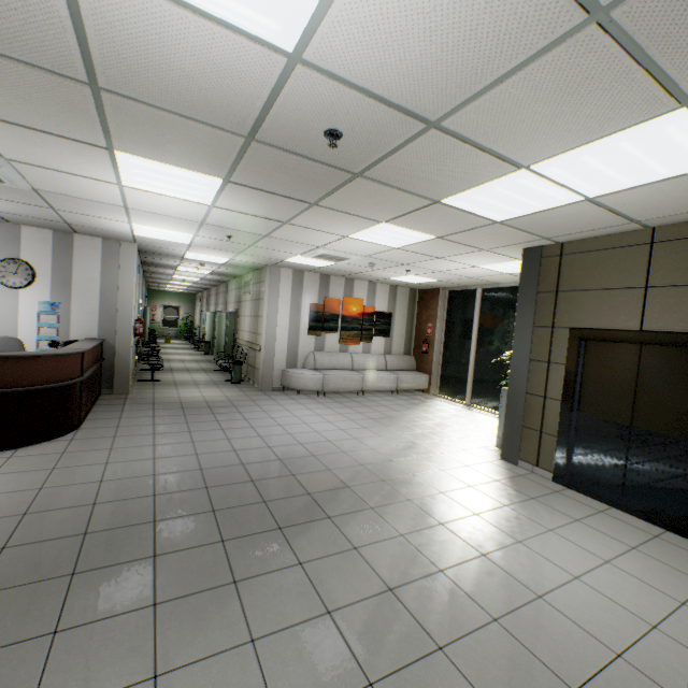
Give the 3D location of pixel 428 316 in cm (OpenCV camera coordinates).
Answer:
(268, -87, 1091)

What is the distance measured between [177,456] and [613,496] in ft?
18.1

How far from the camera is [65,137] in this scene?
9.73 feet

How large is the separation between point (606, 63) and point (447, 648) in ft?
10.9

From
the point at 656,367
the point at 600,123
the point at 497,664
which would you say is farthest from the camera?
the point at 656,367

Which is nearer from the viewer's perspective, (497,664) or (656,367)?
(497,664)

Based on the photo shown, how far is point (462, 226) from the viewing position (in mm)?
4441

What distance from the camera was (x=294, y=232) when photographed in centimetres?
546

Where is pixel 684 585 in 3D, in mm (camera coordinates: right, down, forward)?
(2784, 1975, 2814)

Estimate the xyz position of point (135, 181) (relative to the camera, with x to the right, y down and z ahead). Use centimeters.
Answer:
(-231, -181, 382)

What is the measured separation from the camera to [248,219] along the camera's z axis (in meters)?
4.95

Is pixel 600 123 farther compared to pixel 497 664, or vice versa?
pixel 600 123

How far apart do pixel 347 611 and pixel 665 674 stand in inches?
74.5

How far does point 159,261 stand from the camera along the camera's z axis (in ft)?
32.5

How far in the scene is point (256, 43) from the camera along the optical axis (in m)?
1.78

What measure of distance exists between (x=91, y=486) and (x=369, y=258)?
5635mm

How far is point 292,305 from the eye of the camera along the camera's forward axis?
9.31 metres

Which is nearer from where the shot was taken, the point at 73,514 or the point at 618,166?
the point at 618,166

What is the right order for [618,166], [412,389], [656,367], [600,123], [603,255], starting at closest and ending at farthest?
[600,123] < [618,166] < [656,367] < [603,255] < [412,389]

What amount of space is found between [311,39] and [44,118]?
2.37 meters

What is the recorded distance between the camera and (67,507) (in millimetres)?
3174

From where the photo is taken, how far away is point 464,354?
32.1 feet

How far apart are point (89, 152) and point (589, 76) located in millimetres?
3917
